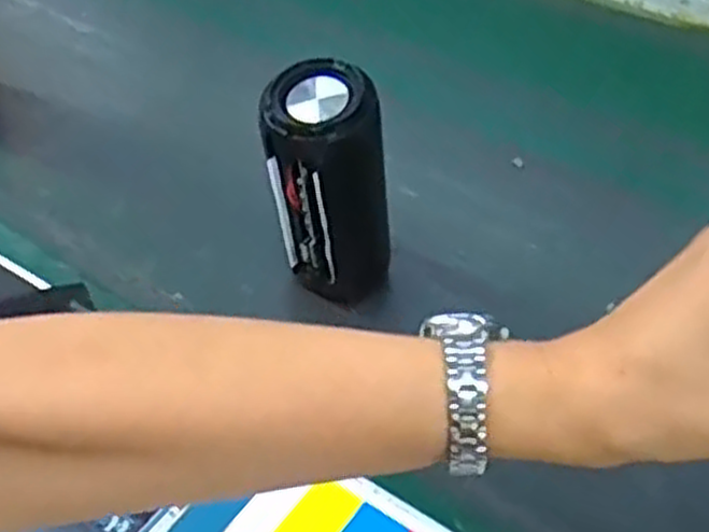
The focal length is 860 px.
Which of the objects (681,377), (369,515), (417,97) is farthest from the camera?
(417,97)

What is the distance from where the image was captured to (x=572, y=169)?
609 millimetres

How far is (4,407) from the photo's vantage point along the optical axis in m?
0.27

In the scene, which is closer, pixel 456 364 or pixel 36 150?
pixel 456 364

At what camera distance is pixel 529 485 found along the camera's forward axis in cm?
45.3

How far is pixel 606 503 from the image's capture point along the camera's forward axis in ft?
1.45

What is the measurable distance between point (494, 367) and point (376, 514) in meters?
0.16

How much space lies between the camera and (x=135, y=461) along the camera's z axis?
28.7cm

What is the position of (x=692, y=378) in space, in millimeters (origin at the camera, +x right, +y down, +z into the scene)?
(106, 35, 272)

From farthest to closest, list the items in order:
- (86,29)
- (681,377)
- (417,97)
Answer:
(86,29)
(417,97)
(681,377)

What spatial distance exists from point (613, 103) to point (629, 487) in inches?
12.05

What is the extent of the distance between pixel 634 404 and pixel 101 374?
172 millimetres

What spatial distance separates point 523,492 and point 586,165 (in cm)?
25.7

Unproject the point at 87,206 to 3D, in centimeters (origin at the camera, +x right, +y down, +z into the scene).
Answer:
(-19.2, -4.3, 61.5)

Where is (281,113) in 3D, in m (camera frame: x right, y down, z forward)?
(-0.038, -0.078, 0.441)

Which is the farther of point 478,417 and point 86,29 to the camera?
point 86,29

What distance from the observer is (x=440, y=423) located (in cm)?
28.9

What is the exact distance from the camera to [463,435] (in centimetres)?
29.2

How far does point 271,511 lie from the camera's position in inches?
16.77

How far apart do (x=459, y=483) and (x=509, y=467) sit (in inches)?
1.11

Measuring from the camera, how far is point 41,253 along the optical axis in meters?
0.56

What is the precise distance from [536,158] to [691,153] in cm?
10.7
